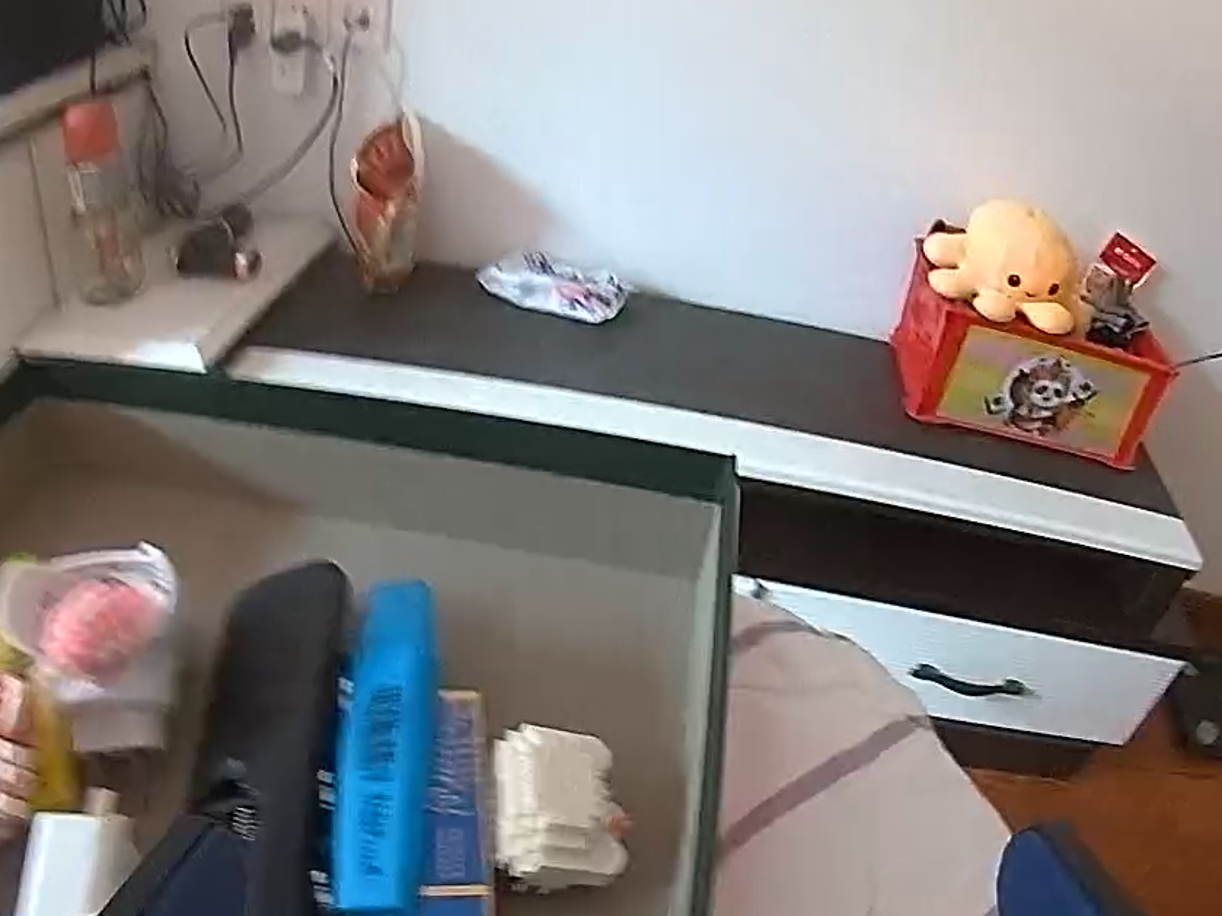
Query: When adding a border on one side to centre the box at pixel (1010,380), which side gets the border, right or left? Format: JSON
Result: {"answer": "right"}
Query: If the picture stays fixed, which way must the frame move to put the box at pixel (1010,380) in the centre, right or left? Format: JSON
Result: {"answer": "right"}
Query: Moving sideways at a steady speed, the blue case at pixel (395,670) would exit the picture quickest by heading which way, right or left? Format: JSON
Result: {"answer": "left"}
